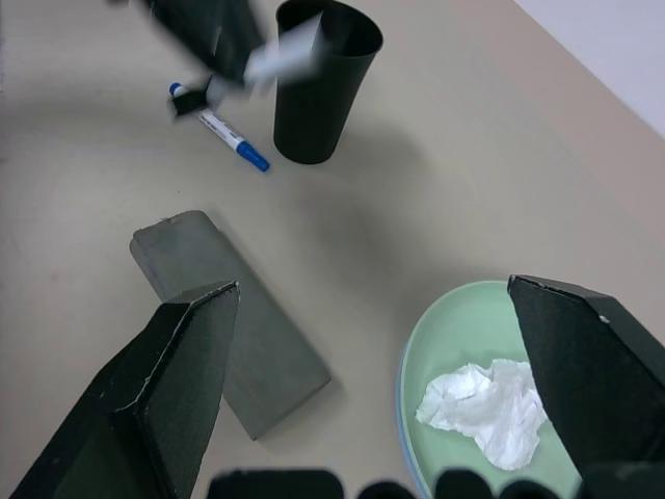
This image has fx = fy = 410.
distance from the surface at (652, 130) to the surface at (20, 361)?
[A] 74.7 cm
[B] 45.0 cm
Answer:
A
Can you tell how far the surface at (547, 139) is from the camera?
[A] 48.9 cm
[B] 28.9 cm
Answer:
A
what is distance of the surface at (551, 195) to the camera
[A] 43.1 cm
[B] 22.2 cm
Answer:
A
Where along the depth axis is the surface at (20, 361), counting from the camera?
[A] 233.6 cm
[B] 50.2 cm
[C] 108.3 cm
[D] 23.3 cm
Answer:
D
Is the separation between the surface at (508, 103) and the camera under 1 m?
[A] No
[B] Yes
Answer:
B
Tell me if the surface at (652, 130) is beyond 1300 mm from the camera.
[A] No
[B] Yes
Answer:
A
